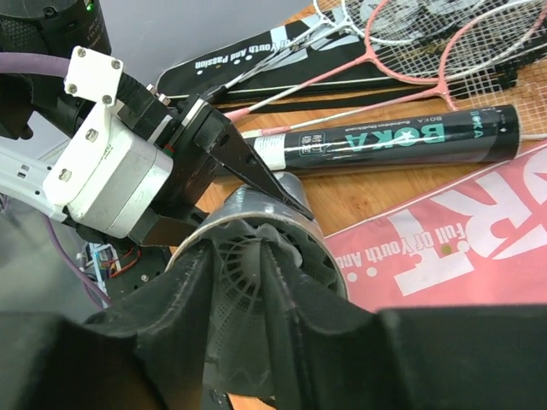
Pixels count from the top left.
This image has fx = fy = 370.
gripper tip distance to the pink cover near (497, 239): 0.392 metres.
